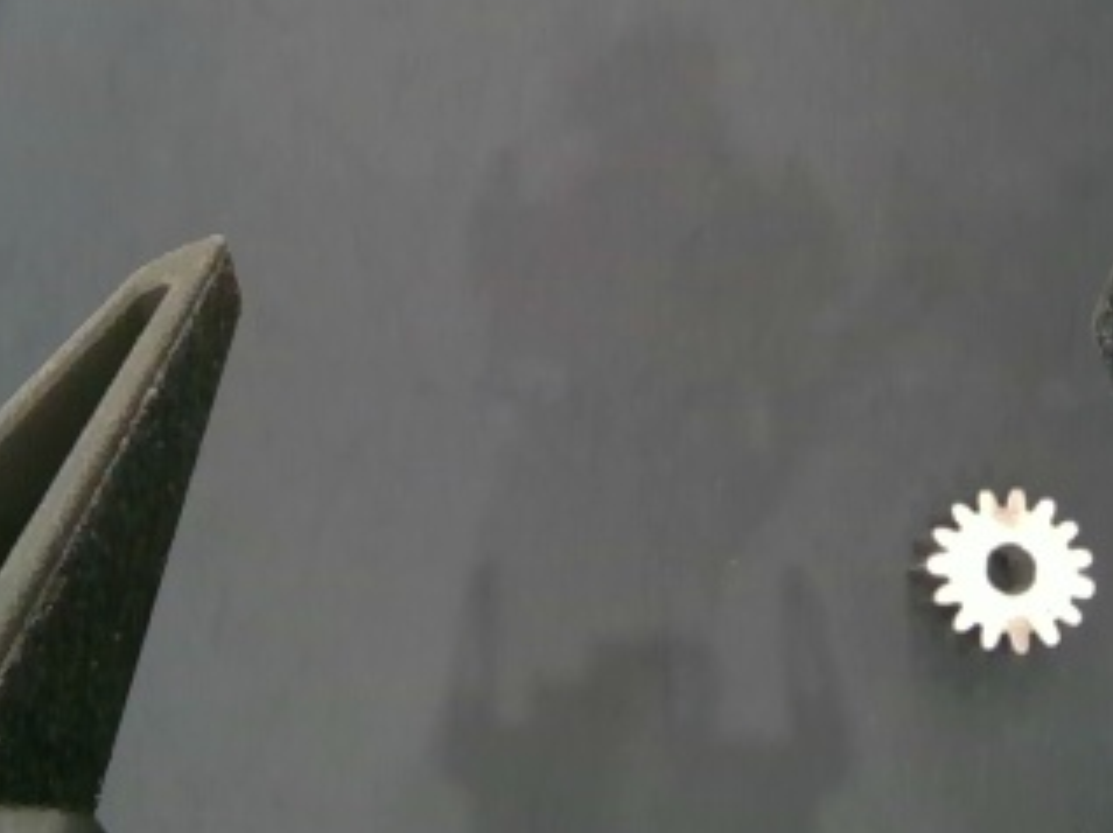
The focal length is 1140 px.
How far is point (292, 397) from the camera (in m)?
0.420
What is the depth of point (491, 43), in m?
0.452
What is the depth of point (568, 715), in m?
0.385
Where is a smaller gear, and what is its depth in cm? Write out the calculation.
Pixel: (1006, 565)
Endpoints: (953, 514), (1064, 625)
Size in pixels = √((1064 - 953)² + (625 - 514)²) = 157 px
True size ≈ 5.1 cm
Distance = focal length · true size / size in pixels = 1140 · 5.1 / 157 = 37.0 cm
